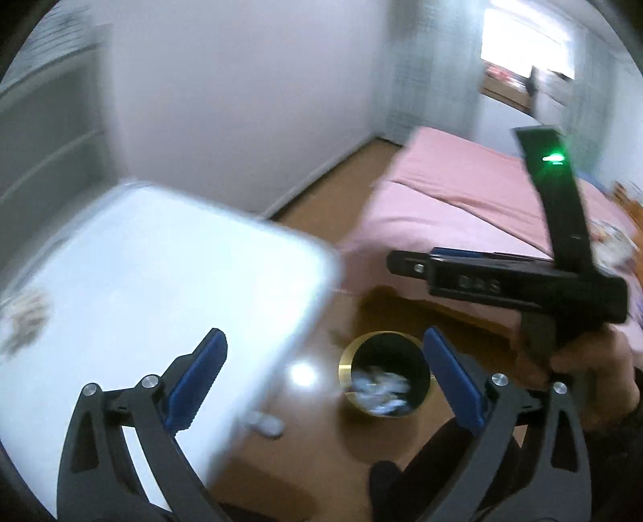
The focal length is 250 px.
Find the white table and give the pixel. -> 141,281
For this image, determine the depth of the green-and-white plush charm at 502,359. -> Green-and-white plush charm not found.
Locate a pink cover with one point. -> 462,201
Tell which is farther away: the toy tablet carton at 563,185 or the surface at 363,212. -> Not found.
